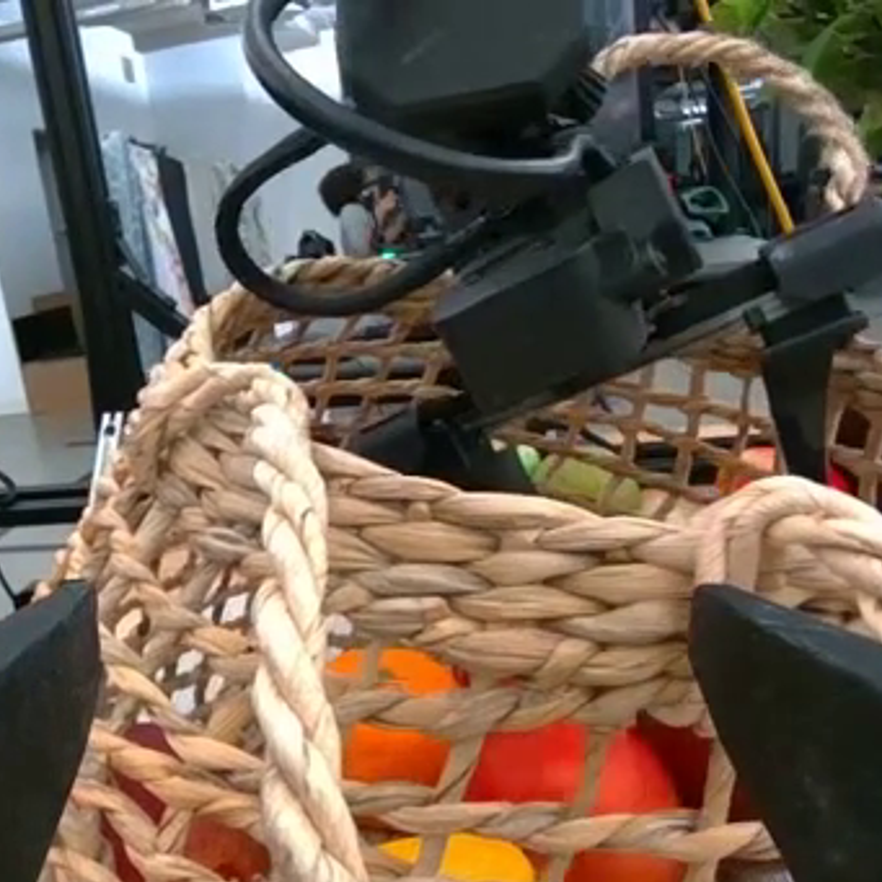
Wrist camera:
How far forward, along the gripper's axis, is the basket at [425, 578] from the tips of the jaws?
Approx. 41 millimeters.

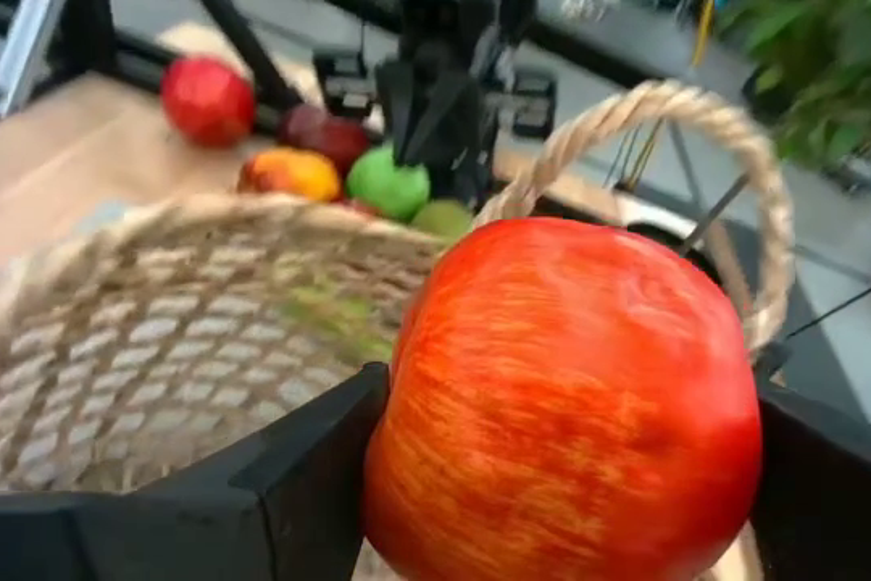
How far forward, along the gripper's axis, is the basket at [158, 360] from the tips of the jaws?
Approx. 161 millimeters.

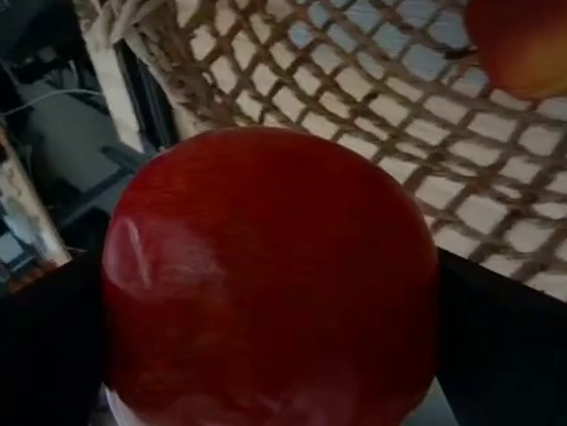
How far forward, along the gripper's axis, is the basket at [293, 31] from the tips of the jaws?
Approx. 195 millimeters.

